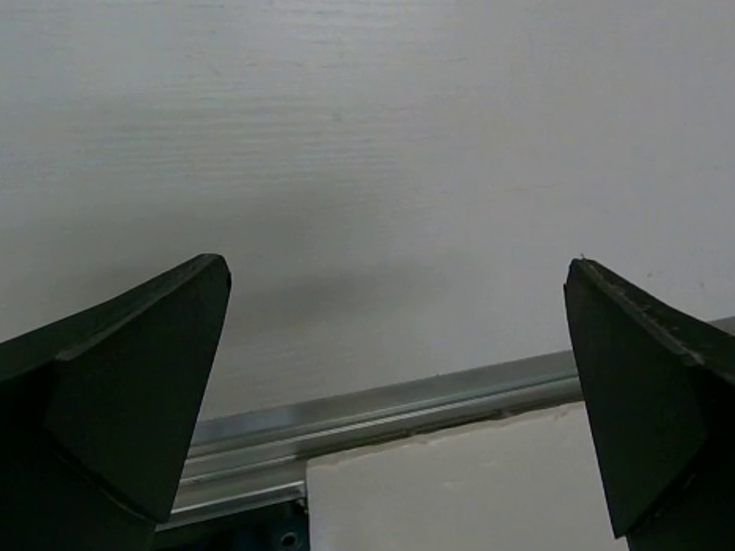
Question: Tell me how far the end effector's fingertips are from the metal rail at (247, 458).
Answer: About 19.0 cm.

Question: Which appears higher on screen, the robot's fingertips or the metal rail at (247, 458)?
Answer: The robot's fingertips.

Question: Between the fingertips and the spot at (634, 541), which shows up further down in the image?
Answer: The spot at (634, 541).

